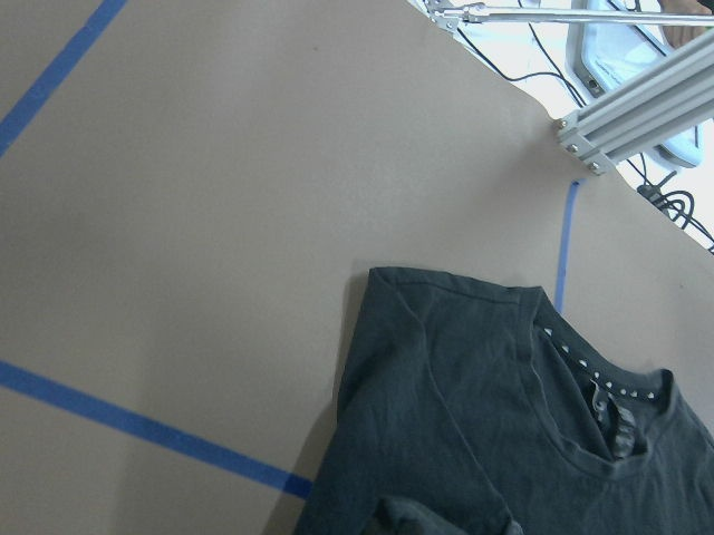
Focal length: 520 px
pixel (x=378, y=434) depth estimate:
0.320 m.
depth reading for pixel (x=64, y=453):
0.236 m.
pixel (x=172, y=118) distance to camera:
0.311 m.
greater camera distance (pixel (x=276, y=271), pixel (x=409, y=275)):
Pixel (x=409, y=275).
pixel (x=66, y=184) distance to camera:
0.270 m.
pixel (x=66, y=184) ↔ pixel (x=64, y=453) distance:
0.134 m.
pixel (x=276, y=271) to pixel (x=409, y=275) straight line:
0.101 m.
